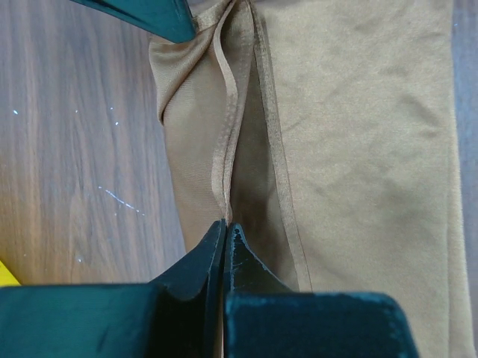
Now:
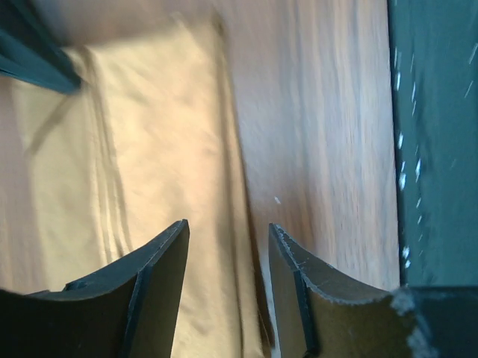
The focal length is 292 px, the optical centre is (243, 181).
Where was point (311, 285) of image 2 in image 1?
on the gripper
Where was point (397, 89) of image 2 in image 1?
out of view
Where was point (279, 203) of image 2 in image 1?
out of view
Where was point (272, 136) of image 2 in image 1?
out of view
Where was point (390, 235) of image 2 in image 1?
out of view
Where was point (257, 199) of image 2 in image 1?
out of view
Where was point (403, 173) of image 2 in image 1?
out of view
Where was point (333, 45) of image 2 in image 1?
out of view
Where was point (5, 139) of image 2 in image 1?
[152, 92]
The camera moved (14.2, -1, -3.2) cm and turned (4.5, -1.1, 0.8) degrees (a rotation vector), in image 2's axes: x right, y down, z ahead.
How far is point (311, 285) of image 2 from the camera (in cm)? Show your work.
Same point in image 1: it moves with the camera, so can't triangulate
Estimated depth ~ 7.4 cm
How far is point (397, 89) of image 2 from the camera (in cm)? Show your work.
Same point in image 1: out of view, so can't triangulate
Estimated depth ~ 16.9 cm
